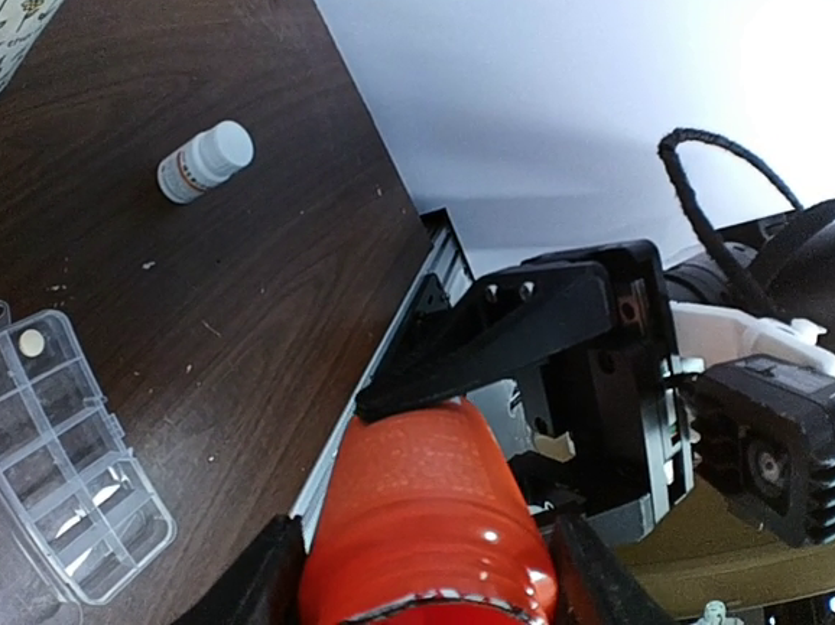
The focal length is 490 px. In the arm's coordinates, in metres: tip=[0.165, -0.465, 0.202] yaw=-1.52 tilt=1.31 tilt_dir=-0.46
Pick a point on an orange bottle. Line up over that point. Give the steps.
Orange bottle: at (429, 539)
Where the gripper would land: (69, 511)
Error right in the image ~ -0.020 m (measured parallel to the ground, though from here the point appears right of the landing spot)
Error up in the image ~ -0.001 m
Image right, in the arm's axes = (cos(yaw), sin(yaw)) = (cos(-1.52), sin(-1.52)) = (0.051, -0.999)
Image up, in the arm's axes = (-sin(yaw), cos(yaw)) = (0.999, 0.051)
Move = error right * image right + error up * image up = -0.020 * (0.051, -0.999) + (-0.001) * (0.999, 0.051) = (-0.002, 0.020) m
New position = tip + move = (0.165, -0.465) + (-0.002, 0.020) = (0.163, -0.445) m
Length of the move = sqrt((-0.002)**2 + 0.020**2) = 0.02010 m
Lined up before moving (within 0.02 m)? 0.02010 >= 0.02, so no
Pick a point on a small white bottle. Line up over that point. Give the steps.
Small white bottle: at (221, 149)
Where the gripper would land: (69, 511)
Error right in the image ~ -0.006 m (measured parallel to the ground, though from here the point appears right of the landing spot)
Error up in the image ~ 0.193 m
Image right, in the arm's axes = (cos(yaw), sin(yaw)) = (cos(-1.52), sin(-1.52)) = (0.051, -0.999)
Image up, in the arm's axes = (-sin(yaw), cos(yaw)) = (0.999, 0.051)
Move = error right * image right + error up * image up = -0.006 * (0.051, -0.999) + 0.193 * (0.999, 0.051) = (0.193, 0.016) m
New position = tip + move = (0.165, -0.465) + (0.193, 0.016) = (0.358, -0.449) m
Length of the move = sqrt(0.193**2 + 0.016**2) = 0.194 m
Lined up before moving (within 0.02 m)? 0.194 >= 0.02, so no
